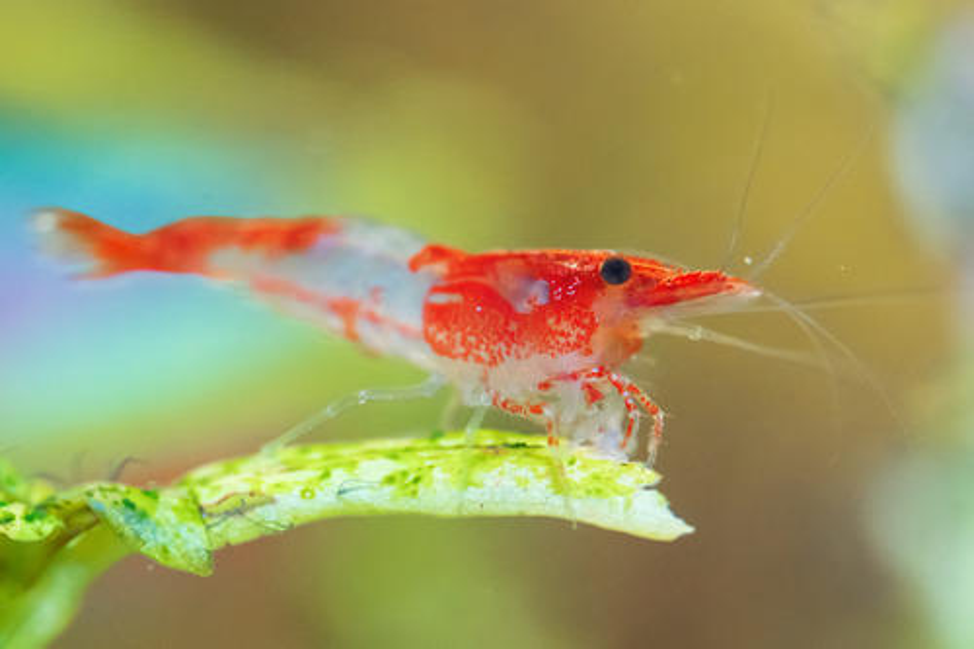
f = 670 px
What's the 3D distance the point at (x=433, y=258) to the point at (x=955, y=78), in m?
0.021 meters or so.

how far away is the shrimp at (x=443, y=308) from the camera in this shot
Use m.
The camera is 0.022 meters from the shrimp at (x=443, y=308).

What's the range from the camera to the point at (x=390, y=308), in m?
Roughly 0.024 meters.

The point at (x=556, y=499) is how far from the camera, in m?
It's about 0.016 meters away.

